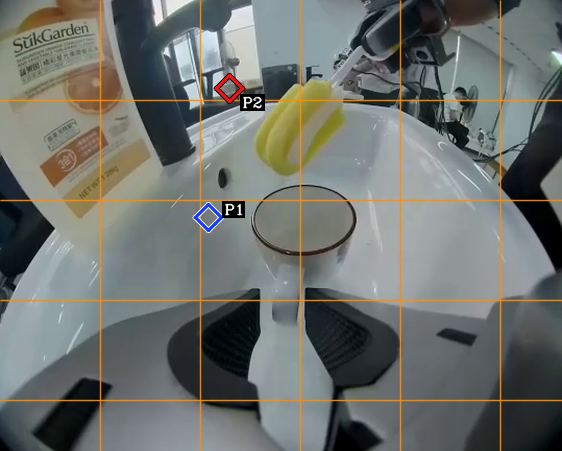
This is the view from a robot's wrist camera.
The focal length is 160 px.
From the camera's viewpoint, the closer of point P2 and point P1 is point P1.
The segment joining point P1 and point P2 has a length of 373.5cm.
